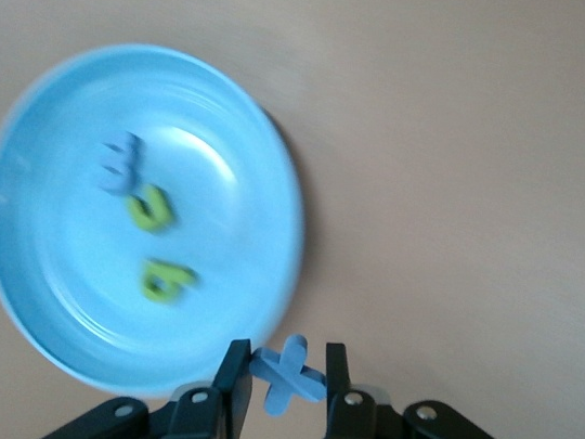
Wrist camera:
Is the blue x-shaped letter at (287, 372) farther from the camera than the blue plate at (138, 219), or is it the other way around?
blue plate

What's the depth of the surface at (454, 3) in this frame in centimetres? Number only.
22.5

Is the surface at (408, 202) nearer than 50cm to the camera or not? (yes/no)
Yes

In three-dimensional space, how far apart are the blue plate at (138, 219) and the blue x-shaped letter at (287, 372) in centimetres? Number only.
15.0

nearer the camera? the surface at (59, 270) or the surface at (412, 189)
surface at (412, 189)

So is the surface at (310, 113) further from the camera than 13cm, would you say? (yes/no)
Yes

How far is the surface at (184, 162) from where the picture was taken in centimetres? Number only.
25.5

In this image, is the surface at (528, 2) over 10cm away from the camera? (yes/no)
Yes

